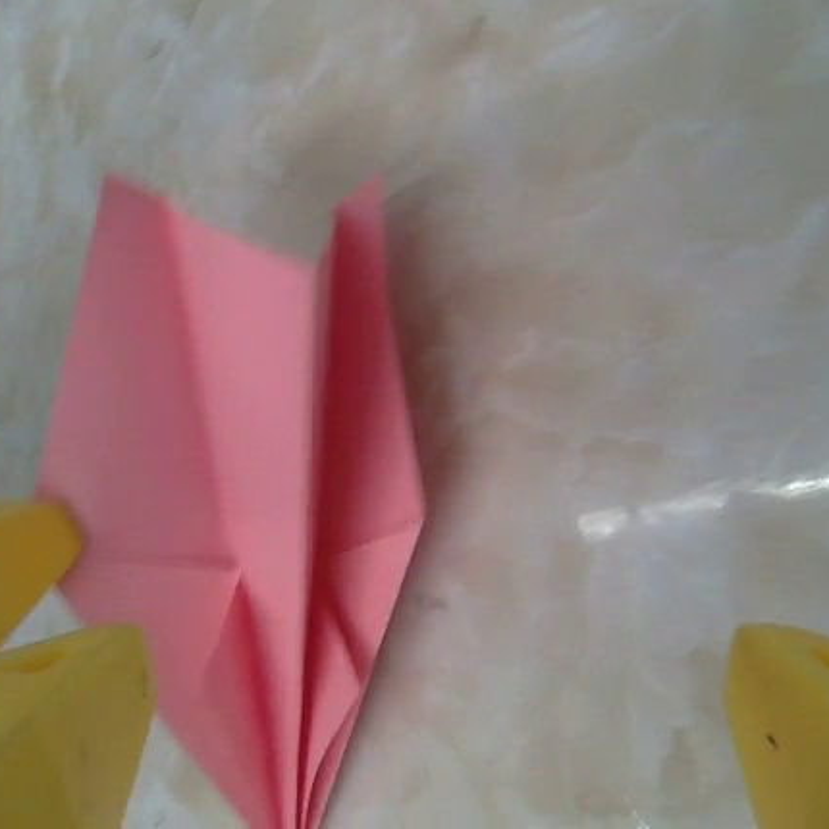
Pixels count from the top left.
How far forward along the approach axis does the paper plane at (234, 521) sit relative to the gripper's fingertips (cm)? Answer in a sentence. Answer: In the gripper's forward direction, the gap from the tips to the paper plane at (234, 521) measures 7.9 cm.
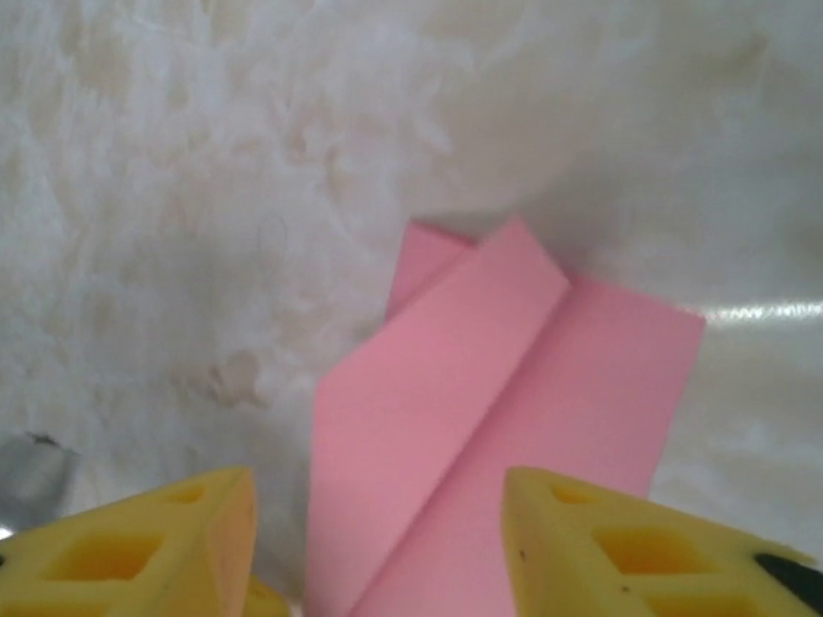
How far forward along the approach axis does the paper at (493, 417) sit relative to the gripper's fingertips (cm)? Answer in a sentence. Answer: In the gripper's forward direction, the gap from the tips to the paper at (493, 417) measures 7.2 cm.
